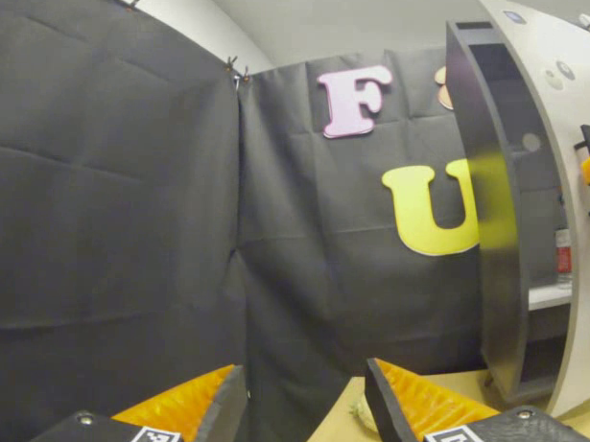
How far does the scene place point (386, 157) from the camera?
0.992 m

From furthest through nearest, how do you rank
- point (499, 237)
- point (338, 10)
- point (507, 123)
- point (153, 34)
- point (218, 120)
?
point (338, 10) > point (218, 120) > point (153, 34) > point (507, 123) > point (499, 237)

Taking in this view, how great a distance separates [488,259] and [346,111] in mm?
774

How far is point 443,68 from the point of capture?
975 mm

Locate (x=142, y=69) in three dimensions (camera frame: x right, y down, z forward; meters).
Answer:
(-0.481, -0.529, 0.761)

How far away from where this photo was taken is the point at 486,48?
1.582ft

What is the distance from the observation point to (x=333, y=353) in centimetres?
98.4

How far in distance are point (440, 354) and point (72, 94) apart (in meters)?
1.347

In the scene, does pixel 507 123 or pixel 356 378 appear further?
pixel 356 378

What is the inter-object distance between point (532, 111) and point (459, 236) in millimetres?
501

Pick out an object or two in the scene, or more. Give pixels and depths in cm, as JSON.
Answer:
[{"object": "dark cabinet", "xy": [494, 247], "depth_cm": 56.4}, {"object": "shelf", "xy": [548, 295], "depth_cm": 40.4}, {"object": "small bottle", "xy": [563, 252], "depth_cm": 42.6}]

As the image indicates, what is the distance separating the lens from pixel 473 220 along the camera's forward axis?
83.2 cm

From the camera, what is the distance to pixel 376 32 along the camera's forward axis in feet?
7.241

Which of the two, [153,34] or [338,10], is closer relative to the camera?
[153,34]

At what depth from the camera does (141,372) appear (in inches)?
23.65

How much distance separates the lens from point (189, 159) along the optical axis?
3.071 feet

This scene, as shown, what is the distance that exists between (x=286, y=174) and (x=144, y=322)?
2.381 feet

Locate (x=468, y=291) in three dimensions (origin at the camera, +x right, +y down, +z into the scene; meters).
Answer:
(0.535, 0.255, 0.820)
